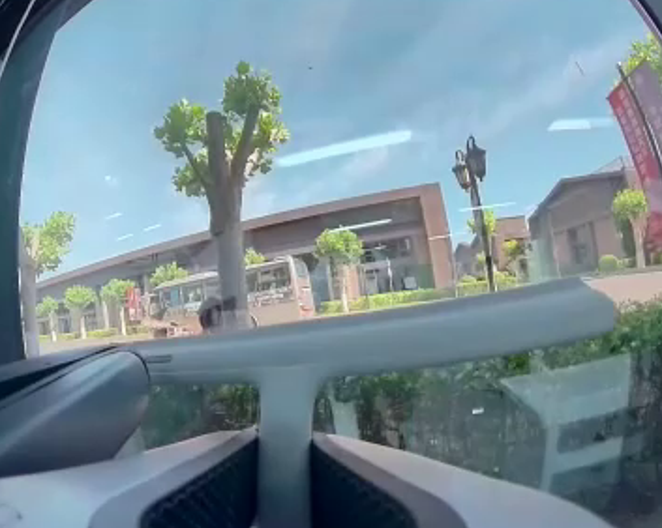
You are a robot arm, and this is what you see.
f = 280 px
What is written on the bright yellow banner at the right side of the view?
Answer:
The banner at the right is red, not yellow, and its writing is too unclear to read.
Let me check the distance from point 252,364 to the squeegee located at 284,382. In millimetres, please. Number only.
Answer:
15
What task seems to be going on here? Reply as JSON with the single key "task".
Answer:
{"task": "cleaning a window with a squeegee"}
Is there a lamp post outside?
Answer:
Yes, a dark one.
